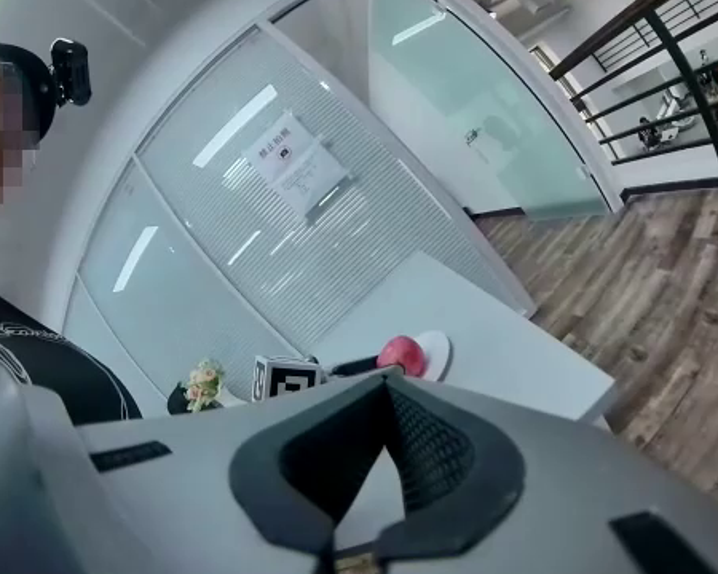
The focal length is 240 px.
Operator: Estimate depth: the apple at (398, 354).
Robot: 0.35 m
Operator: From where the camera stands, is the spot at (222, 297) or the spot at (512, 235) closer?
Robot: the spot at (222, 297)
Operator: How far is it from the apple at (398, 354) over to the spot at (222, 297)?
Robot: 1.24 m
